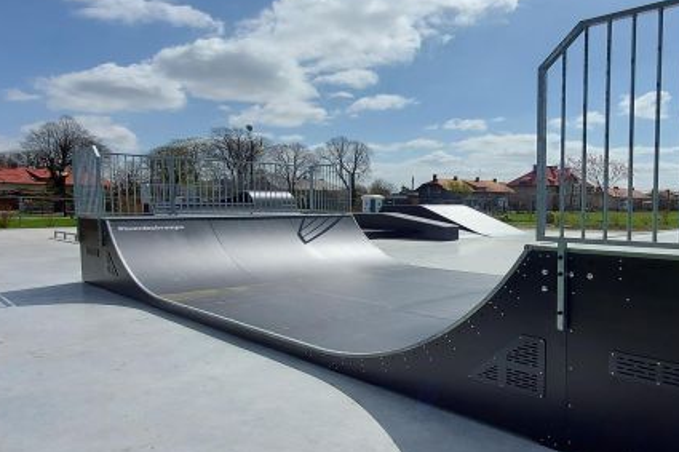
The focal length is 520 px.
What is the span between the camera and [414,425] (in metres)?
3.01

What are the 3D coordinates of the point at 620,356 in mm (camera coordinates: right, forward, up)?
(1308, 2306, -609)

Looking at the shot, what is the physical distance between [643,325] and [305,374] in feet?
8.15

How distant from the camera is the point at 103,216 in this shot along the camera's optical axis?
8.23 metres

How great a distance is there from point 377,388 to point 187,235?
5571 millimetres

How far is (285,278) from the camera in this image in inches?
306

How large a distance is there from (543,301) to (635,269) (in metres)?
0.49

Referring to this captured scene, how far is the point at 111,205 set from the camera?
365 inches

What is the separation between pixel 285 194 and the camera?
520 inches

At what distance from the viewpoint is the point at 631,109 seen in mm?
2447

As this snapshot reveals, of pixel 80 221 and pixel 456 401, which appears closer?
pixel 456 401

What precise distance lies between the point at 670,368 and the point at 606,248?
1.96 ft

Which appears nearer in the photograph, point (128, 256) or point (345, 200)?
point (128, 256)

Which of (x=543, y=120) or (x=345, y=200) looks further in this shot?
(x=345, y=200)

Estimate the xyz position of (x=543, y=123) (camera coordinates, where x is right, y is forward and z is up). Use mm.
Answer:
(1139, 2791, 569)

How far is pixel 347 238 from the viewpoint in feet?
33.1

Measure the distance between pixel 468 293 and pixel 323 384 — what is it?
9.79 feet

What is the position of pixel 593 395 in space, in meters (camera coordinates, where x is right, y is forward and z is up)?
(1.23, 2.42, -0.82)

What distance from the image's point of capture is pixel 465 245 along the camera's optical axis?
1495 centimetres

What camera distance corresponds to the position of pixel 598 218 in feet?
66.8

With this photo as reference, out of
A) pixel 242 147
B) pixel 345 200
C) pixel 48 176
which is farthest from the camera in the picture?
pixel 48 176

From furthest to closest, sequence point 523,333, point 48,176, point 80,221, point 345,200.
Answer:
1. point 48,176
2. point 345,200
3. point 80,221
4. point 523,333

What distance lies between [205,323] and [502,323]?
12.0 ft
